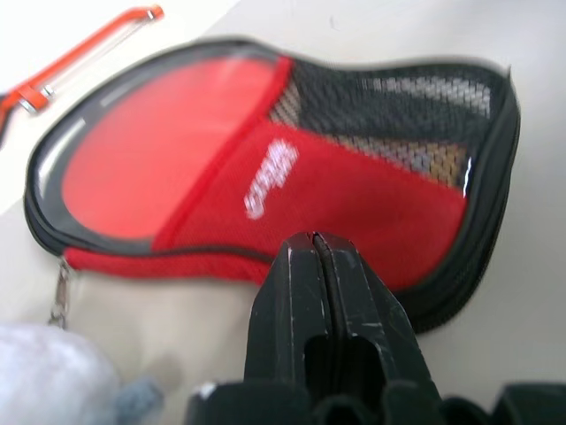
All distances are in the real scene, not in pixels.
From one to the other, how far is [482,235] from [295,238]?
0.062 m

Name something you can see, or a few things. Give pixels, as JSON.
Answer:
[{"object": "table tennis paddle", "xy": [159, 133]}]

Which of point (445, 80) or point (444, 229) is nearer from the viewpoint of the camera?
point (444, 229)

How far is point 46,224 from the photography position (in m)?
0.157

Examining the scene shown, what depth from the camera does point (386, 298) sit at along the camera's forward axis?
0.066 meters

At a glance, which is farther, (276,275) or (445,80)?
(445,80)

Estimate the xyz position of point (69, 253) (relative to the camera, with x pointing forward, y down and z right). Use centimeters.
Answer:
(14.8, 1.7, -9.2)

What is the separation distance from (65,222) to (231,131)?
87 millimetres

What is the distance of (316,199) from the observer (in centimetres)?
12.7

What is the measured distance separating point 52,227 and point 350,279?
0.478ft

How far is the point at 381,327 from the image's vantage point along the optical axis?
6.1cm

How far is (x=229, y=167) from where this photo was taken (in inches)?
5.91

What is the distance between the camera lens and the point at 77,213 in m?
0.162

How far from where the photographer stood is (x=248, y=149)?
0.154 meters

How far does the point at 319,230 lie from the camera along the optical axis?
11.8 centimetres

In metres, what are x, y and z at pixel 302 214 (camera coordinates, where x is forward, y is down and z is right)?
(0.124, 0.000, 0.007)

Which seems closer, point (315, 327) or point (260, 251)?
point (315, 327)

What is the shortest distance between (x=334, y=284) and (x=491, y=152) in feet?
0.302
